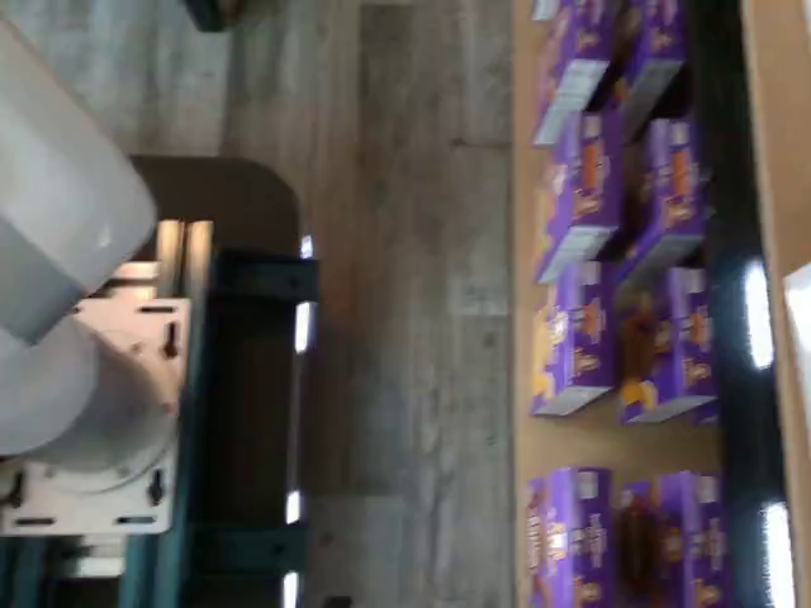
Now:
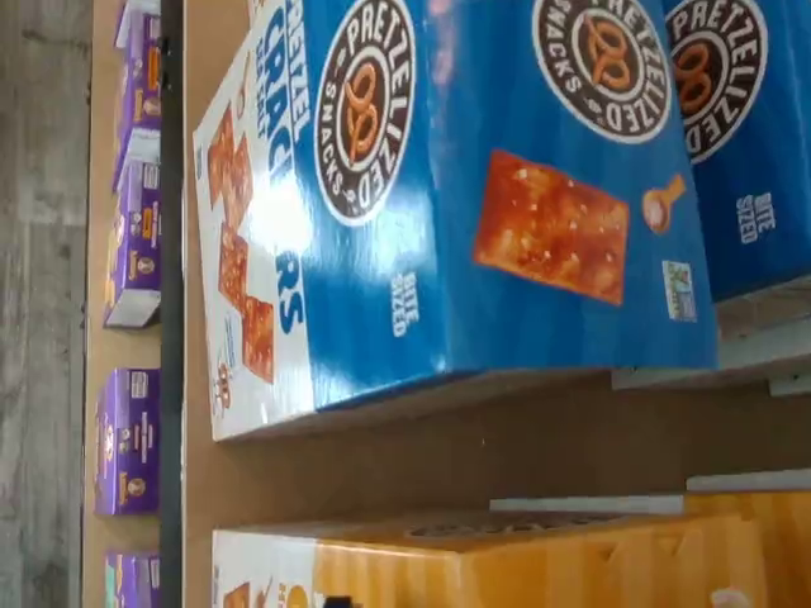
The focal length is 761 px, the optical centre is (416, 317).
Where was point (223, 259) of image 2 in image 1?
out of view
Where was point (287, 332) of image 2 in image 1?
out of view
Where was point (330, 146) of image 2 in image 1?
out of view
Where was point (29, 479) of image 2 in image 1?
[465, 559]
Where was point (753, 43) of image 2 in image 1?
out of view
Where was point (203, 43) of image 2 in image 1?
[785, 177]
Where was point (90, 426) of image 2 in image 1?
[521, 513]
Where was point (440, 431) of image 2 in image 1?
out of view
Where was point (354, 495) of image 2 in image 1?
out of view
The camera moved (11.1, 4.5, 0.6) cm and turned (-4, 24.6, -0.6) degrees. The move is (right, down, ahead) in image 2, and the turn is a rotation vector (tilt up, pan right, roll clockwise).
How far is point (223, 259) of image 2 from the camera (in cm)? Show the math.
In image 1: out of view, so can't triangulate
Depth by eye ≈ 30.0 cm
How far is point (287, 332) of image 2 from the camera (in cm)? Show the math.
In image 1: out of view, so can't triangulate
Depth by eye ≈ 23.3 cm
